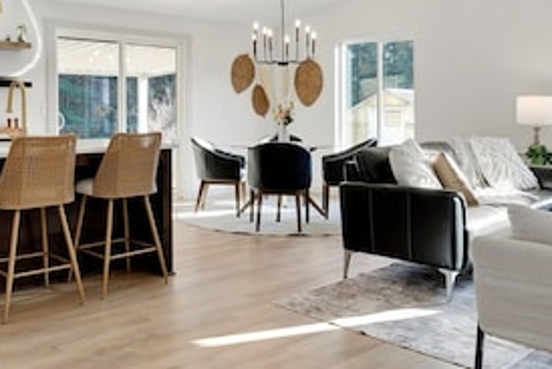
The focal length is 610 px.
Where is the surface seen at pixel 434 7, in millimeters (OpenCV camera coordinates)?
(1823, -2077, 7058)

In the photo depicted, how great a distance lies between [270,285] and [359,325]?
0.86m

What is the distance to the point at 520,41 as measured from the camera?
6.48 metres

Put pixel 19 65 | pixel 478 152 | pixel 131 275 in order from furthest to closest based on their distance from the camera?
pixel 19 65 > pixel 478 152 > pixel 131 275

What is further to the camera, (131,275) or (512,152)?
(512,152)

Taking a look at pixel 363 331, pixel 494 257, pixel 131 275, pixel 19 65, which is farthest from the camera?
pixel 19 65

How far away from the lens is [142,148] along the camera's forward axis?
3.83 meters

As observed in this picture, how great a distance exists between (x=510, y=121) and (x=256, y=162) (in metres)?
2.81

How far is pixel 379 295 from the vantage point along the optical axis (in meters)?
3.87

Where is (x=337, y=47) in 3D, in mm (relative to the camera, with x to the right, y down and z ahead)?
(811, -1860, 8130)

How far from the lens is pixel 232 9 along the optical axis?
24.9ft

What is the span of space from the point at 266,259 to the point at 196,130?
11.6ft

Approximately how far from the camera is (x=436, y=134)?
7.24 m

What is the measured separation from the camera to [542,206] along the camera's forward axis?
4572 mm

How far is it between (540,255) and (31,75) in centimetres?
535

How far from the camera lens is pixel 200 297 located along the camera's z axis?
3.79 metres

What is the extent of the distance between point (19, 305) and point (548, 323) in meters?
2.76

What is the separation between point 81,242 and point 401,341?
7.29ft

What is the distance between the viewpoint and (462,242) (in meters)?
3.72

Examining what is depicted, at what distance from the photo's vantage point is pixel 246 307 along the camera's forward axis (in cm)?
362

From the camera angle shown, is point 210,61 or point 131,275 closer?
point 131,275

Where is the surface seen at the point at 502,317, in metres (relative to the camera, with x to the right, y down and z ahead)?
(0.91, 0.53, 2.64)
